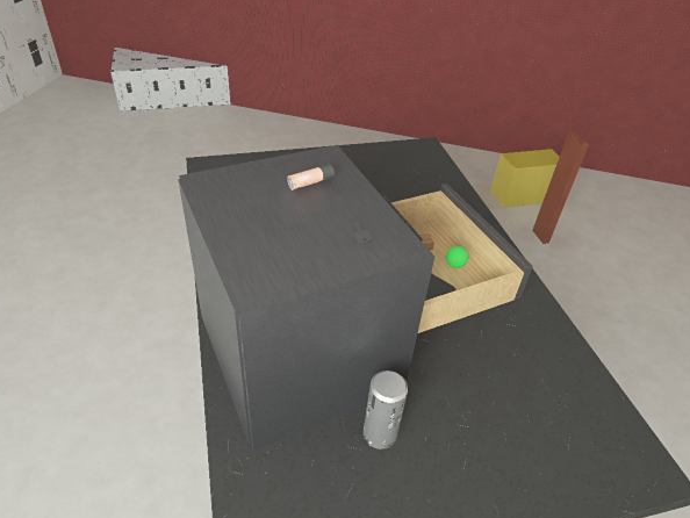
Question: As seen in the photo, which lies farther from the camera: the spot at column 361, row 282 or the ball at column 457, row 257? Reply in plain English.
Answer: Between the spot at column 361, row 282 and the ball at column 457, row 257, the one lying at greater depth is the ball at column 457, row 257.

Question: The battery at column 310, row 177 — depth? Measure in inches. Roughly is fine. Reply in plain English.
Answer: The camera depth at the battery at column 310, row 177 is 32 in.

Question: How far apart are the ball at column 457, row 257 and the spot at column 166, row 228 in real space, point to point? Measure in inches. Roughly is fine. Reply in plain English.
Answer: The actual distance between the ball at column 457, row 257 and the spot at column 166, row 228 is close to 78 in.

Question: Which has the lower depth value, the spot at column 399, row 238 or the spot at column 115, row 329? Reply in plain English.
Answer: Of the spot at column 399, row 238 and the spot at column 115, row 329, the camera is closer to the spot at column 399, row 238.

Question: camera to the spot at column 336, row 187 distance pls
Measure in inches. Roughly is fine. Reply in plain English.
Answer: Along the camera's viewing axis, the spot at column 336, row 187 is 32 in out.

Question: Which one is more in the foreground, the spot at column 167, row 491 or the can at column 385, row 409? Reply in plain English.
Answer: Weighing the spot at column 167, row 491 against the can at column 385, row 409 for camera distance, the nearer is the can at column 385, row 409.

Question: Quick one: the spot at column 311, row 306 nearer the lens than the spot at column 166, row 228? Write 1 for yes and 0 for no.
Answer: 1

